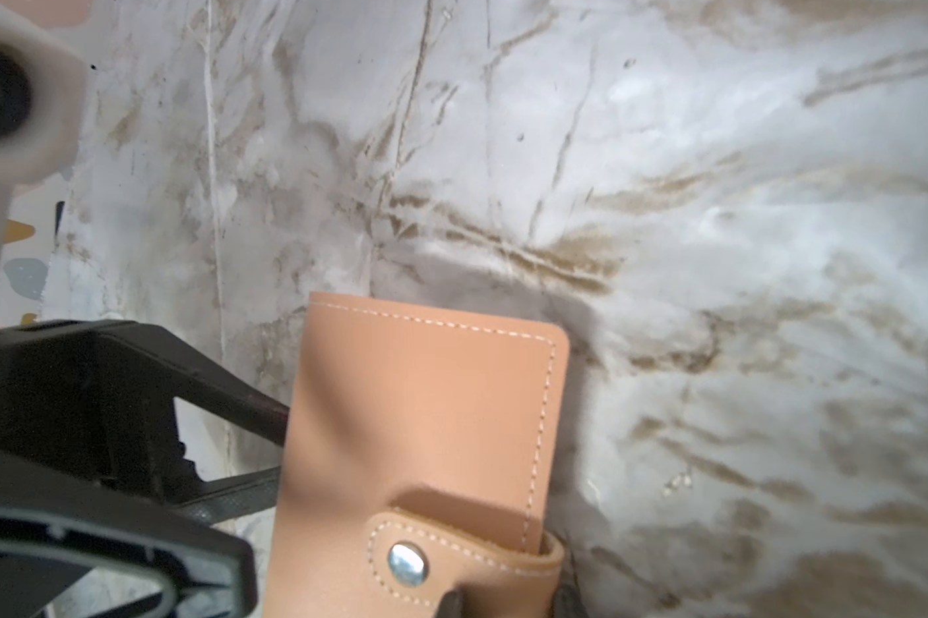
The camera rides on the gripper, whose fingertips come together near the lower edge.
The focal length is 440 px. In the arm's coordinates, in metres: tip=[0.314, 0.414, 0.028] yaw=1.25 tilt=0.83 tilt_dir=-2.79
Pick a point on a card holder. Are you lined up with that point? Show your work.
Card holder: pixel (421, 414)
Spot straight below the gripper: (507, 614)
Gap right in the image ≈ -0.016 m
Gap up in the image ≈ 0.040 m
Image right, in the arm's axes = (cos(yaw), sin(yaw)) = (cos(1.25), sin(1.25)) = (0.315, 0.949)
Image up, in the arm's axes = (-sin(yaw), cos(yaw)) = (-0.949, 0.315)
Move = gap right · image right + gap up · image up = -0.016 · (0.315, 0.949) + 0.040 · (-0.949, 0.315) = (-0.043, -0.003) m
Goal = tip + move = (0.314, 0.414) + (-0.043, -0.003) = (0.271, 0.411) m
Length of the move = √((-0.043)² + (-0.003)²) = 0.043 m
Lined up (within 0.02 m)? 0.043 ≥ 0.02, so no
